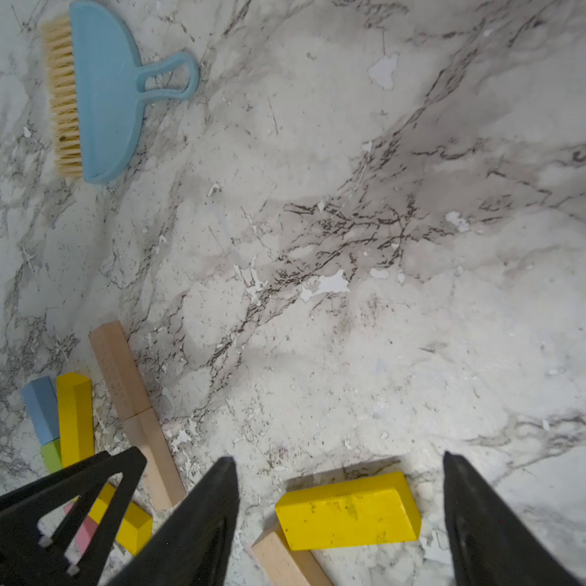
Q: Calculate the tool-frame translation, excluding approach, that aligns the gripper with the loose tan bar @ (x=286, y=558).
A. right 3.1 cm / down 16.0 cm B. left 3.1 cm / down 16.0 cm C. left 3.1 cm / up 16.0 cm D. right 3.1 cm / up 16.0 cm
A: B
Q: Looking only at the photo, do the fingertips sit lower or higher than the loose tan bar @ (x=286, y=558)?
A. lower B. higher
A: B
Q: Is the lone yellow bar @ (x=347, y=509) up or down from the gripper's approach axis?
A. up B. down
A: B
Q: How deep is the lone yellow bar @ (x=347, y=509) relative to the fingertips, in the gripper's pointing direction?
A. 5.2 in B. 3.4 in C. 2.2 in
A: C
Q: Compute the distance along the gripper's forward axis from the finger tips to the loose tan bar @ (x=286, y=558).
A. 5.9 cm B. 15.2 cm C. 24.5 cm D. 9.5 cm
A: A
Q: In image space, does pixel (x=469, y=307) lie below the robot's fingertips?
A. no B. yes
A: A
